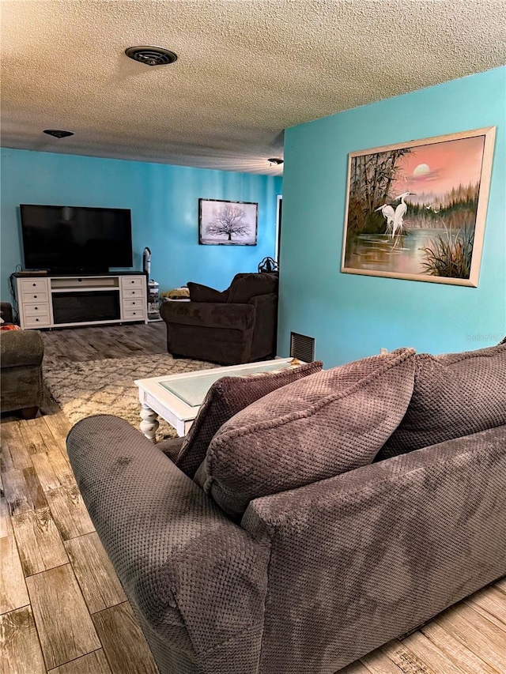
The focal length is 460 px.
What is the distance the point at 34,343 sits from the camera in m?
3.05

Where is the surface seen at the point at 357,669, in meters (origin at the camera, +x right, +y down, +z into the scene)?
(0.31, 0.98, 1.36)

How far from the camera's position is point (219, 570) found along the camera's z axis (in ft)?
2.85

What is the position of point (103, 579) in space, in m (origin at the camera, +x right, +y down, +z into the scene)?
(-0.56, 0.90, 1.72)

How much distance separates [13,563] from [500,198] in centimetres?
306

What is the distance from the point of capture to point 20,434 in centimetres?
290

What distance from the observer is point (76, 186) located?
618 centimetres

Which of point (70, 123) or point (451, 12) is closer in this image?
point (451, 12)

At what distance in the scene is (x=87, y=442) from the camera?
1379 millimetres

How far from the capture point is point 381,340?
11.6 ft

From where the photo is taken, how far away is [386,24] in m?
2.15

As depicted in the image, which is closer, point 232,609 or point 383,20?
point 232,609

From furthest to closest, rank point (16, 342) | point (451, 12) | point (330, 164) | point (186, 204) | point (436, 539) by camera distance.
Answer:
point (186, 204), point (330, 164), point (16, 342), point (451, 12), point (436, 539)

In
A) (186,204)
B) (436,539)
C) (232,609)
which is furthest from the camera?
(186,204)

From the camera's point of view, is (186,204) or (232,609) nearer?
(232,609)

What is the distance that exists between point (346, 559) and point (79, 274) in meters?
5.68

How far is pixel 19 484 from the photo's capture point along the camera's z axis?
7.66 feet

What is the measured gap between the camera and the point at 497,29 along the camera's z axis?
220cm

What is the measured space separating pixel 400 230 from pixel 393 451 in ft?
8.00

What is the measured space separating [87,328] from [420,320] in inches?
174

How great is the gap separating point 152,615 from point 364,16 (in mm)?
2407

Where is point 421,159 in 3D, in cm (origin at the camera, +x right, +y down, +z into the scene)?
(114, -121, 314)

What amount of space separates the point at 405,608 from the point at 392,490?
0.48 m
